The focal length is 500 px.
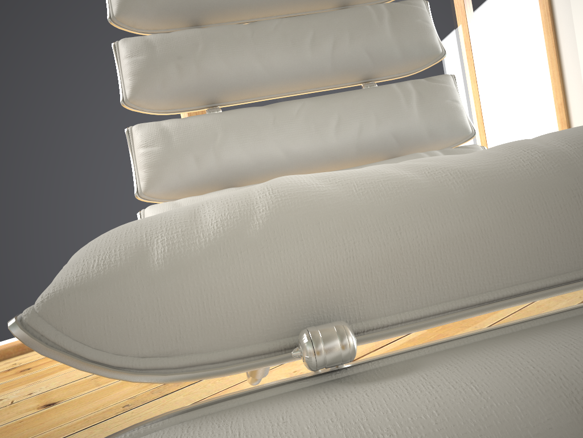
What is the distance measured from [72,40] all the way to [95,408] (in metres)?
1.26

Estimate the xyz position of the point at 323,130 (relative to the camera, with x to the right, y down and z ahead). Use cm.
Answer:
(5, -11, 79)

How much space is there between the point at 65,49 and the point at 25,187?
494 mm

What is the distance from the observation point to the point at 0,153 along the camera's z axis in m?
1.60

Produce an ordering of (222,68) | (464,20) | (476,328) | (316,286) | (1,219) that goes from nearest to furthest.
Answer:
(316,286)
(222,68)
(476,328)
(1,219)
(464,20)

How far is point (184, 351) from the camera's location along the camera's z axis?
0.24 m

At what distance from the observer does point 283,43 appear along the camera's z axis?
83 centimetres

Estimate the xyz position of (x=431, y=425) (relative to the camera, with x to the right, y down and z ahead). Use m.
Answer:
(0.05, 0.08, 0.19)

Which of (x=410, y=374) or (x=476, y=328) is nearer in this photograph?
(x=410, y=374)

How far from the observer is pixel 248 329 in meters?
0.25

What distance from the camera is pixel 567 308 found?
27 cm

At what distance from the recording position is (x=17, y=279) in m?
1.61

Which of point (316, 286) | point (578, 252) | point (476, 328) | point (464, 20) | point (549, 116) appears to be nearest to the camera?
point (316, 286)

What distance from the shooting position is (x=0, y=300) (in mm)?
1579

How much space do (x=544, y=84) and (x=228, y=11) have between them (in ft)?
10.6

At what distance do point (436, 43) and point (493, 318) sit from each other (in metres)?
0.62

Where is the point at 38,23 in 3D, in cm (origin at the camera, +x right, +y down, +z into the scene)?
(-85, -60, 169)

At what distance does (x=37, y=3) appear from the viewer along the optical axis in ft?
5.54

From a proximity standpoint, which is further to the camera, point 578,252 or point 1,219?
point 1,219

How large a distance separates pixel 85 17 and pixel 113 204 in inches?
26.0

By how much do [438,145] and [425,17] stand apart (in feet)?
0.75

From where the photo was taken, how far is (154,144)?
2.49 feet

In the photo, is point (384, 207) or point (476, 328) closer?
point (384, 207)
